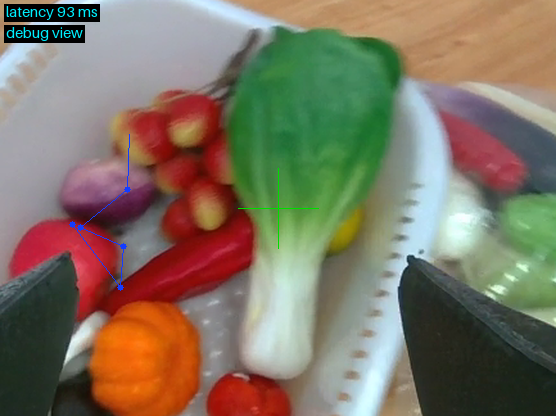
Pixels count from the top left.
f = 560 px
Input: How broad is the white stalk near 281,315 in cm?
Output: 4.8 centimeters
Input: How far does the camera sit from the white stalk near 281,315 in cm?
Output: 37.3 centimeters
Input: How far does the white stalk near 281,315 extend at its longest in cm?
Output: 9.0 centimeters
